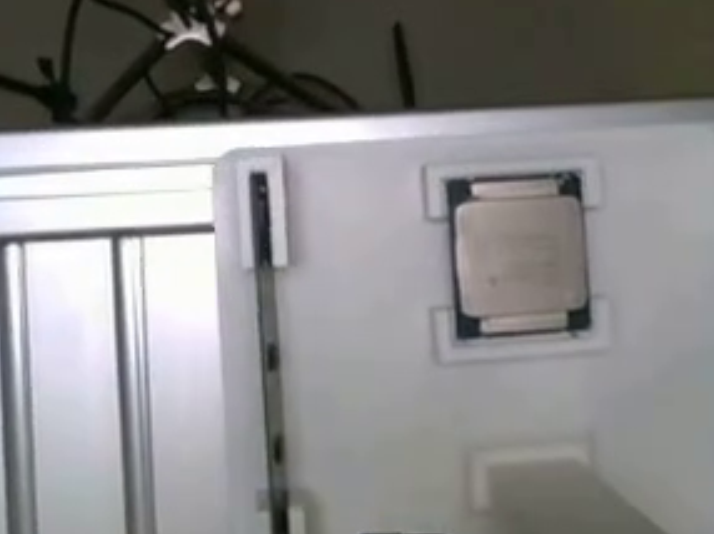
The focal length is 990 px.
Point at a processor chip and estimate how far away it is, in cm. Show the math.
Location: (520, 260)
Edges: (513, 178), (525, 332)
Size in the image = √((525 − 513)² + (332 − 178)²) = 154 px
Physical size ≈ 5.1 cm
Distance = focal length × physical size / size in the image = 990 × 5.1 / 154 = 32.8 cm
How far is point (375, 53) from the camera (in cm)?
119.1
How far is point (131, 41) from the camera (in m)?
1.183
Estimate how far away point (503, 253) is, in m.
0.320
